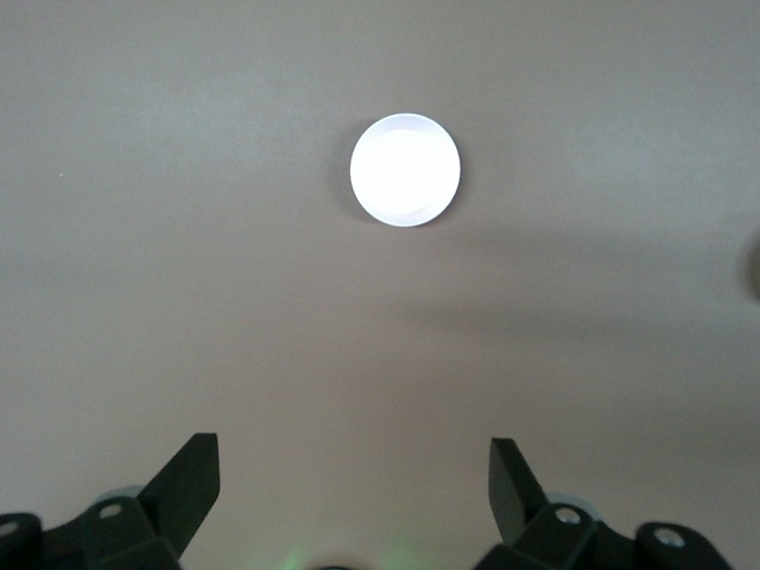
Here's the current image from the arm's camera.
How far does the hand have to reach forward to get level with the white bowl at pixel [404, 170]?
Approximately 38.3 cm

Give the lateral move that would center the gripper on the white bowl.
3.3 cm right

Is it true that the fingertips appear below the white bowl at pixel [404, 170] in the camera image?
Yes

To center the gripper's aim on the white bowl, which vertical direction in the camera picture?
Up

